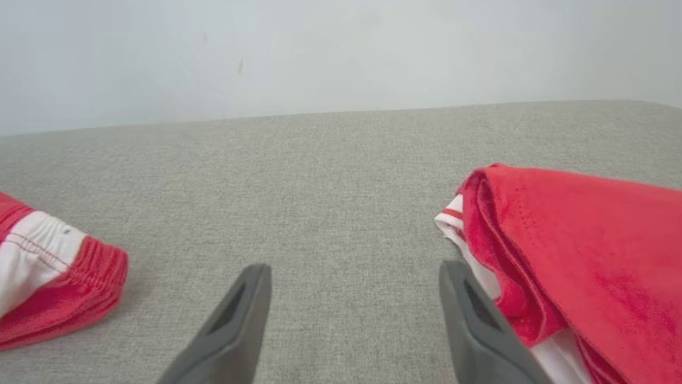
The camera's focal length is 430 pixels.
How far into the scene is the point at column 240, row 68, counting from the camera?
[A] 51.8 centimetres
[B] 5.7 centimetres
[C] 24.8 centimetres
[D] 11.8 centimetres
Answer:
A
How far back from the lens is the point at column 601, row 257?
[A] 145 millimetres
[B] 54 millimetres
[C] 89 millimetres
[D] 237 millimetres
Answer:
A
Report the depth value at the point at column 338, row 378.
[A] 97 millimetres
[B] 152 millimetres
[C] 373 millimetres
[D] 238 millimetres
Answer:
B
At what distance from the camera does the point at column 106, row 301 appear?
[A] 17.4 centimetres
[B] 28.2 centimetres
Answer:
A
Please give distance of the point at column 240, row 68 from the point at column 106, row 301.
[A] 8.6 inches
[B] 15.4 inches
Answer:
B
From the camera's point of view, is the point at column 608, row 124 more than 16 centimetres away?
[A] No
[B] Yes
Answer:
B
